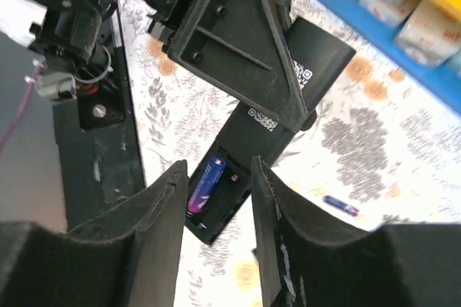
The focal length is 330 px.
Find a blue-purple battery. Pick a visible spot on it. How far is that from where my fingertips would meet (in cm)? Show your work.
Where the fingertips would meet: at (219, 166), depth ≈ 14.9 cm
Blue-purple battery: at (217, 164), depth ≈ 20.2 cm
Ahead = object depth - fingertip depth = 20.2 - 14.9 = 5.3 cm
Right of the fingertips ≈ -0.2 cm
Down from the fingertips ≈ 0.6 cm
Total distance = √(ahead² + right² + down²) = √(5.3² + (-0.2)² + 0.6²) = 5.3 cm
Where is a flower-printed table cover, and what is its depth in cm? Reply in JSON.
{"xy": [384, 149], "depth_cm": 44.1}
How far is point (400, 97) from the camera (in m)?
0.458
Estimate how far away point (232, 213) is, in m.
0.205
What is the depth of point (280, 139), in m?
0.189
